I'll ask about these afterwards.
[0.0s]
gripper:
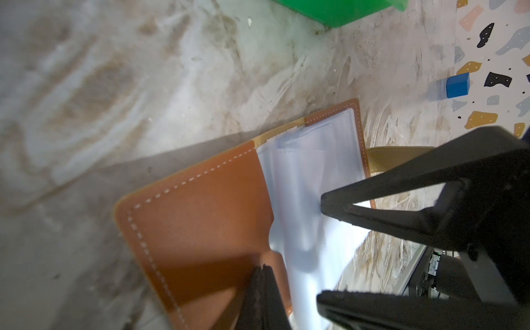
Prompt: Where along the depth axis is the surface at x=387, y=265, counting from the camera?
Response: 22.7 cm

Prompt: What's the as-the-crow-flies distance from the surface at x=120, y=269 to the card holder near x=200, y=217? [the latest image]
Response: 3.1 cm

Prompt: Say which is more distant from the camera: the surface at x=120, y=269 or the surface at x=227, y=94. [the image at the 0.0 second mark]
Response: the surface at x=227, y=94

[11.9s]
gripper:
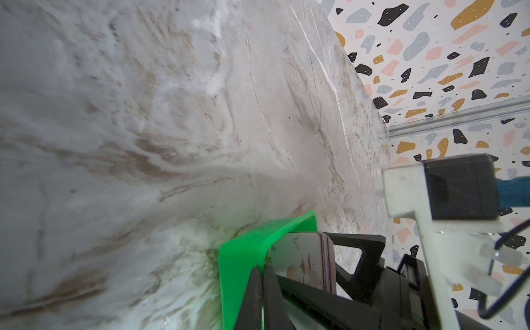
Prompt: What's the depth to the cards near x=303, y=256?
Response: 13.9 cm

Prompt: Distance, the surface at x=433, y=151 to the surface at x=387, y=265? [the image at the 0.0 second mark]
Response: 19.6 cm

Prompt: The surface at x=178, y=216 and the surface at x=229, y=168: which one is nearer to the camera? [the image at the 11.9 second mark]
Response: the surface at x=178, y=216

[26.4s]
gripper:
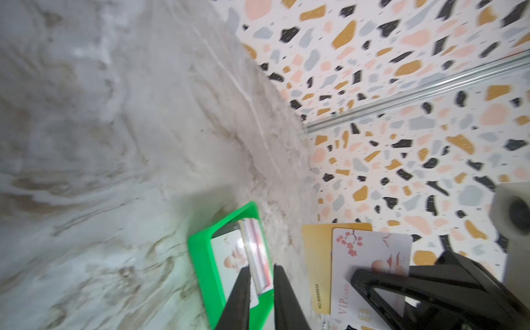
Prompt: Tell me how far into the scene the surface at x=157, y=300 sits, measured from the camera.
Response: 16.0 cm

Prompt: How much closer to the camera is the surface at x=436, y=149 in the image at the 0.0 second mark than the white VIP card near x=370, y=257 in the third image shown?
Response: 5.6 cm

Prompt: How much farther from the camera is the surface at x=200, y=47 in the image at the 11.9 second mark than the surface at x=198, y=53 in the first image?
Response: 6.3 cm

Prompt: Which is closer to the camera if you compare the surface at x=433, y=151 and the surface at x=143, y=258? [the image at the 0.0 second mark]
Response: the surface at x=143, y=258

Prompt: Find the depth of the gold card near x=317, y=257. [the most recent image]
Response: 15.9 cm

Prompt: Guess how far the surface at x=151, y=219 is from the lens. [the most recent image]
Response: 16.6 cm

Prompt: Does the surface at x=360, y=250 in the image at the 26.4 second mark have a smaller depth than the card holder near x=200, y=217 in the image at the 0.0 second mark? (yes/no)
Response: no

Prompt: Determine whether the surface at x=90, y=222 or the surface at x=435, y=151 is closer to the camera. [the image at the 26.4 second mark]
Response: the surface at x=90, y=222

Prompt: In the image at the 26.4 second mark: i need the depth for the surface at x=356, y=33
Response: 41.2 cm

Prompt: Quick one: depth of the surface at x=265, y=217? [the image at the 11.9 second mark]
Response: 17.6 cm

